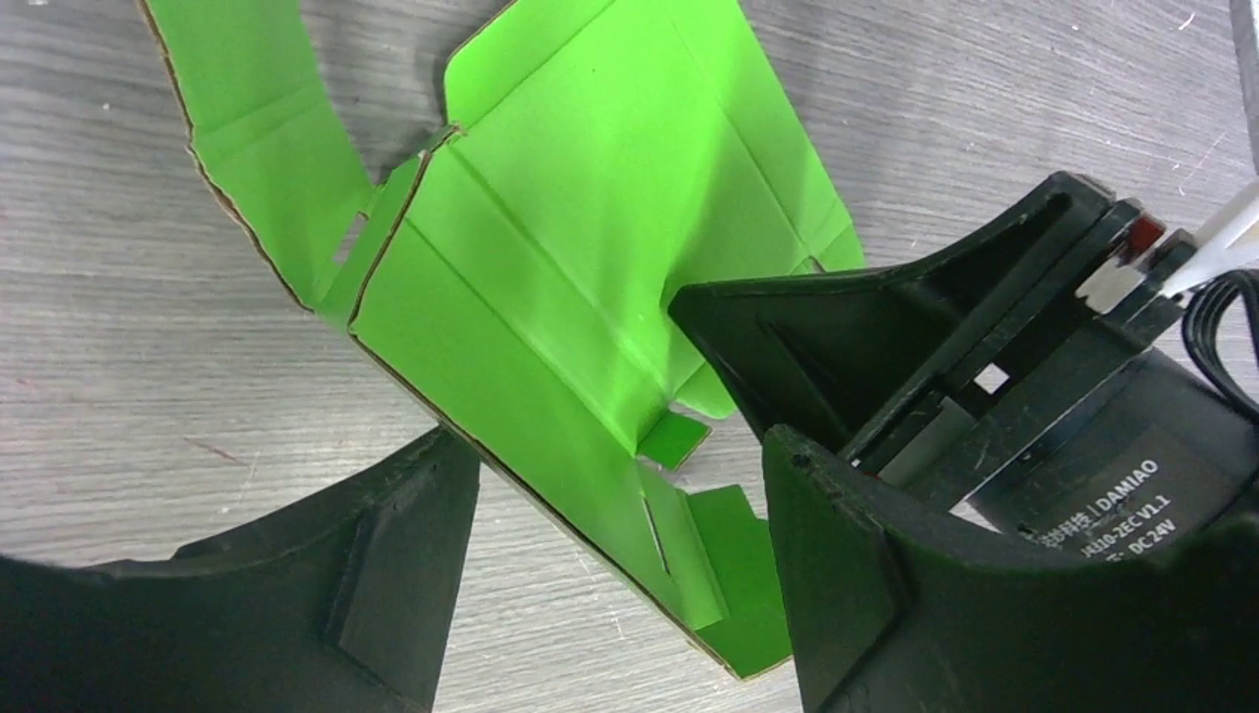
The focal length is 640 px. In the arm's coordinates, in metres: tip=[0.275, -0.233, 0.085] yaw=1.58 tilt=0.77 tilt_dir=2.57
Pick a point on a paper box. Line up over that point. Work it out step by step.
Paper box: pixel (618, 181)
Spot straight below the gripper: (550, 388)
Error right in the picture ~ 0.033 m
Error up in the picture ~ 0.059 m
Picture right, in the arm's axes = (cos(yaw), sin(yaw)) = (cos(1.58), sin(1.58)) = (-0.009, 1.000)
Picture up, in the arm's axes = (-sin(yaw), cos(yaw)) = (-1.000, -0.009)
Move = error right * picture right + error up * picture up = 0.033 * (-0.009, 1.000) + 0.059 * (-1.000, -0.009) = (-0.059, 0.032) m
Target = tip + move = (0.275, -0.233) + (-0.059, 0.032) = (0.216, -0.201) m
Length of the move = sqrt((-0.059)**2 + 0.032**2) = 0.067 m
Lined up before the move (within 0.02 m)? 0.067 >= 0.02, so no
